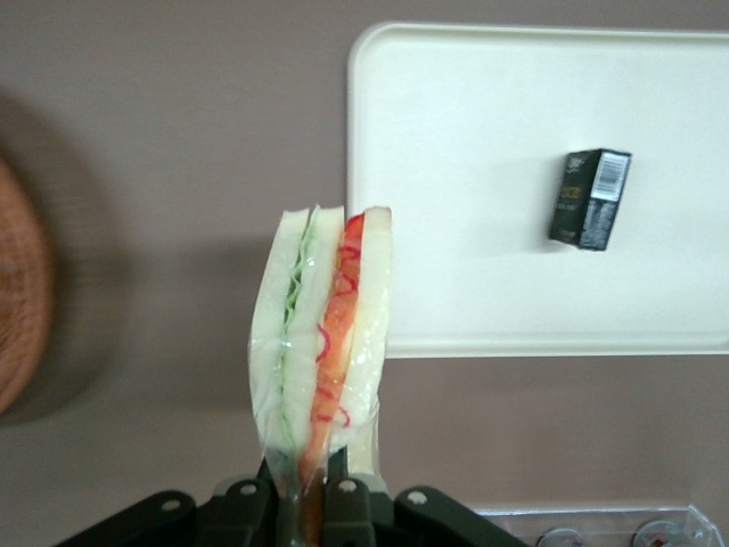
Input: Judging from the image, how far is the basket at 17,296 from the wrapped sandwich at 325,331?
(1) 327 mm
(2) 218 mm
Output: 1
Input: the basket at 17,296 further than 200 mm from cam
(1) No
(2) Yes
Output: 2
Input: State how much farther from the camera the tray at 456,171 is than the small black box at 589,197.
(1) 30 mm
(2) 50 mm
Output: 2
Input: Report the depth value at the wrapped sandwich at 325,331.
(1) 80 mm
(2) 147 mm
Output: 2
Input: Point 127,350 — depth?
(1) 211 mm
(2) 115 mm
(3) 388 mm
Output: 3
Input: How far away from the viewer does point 596,260 sit?
(1) 386 mm
(2) 218 mm
(3) 123 mm
(4) 682 mm
Output: 1
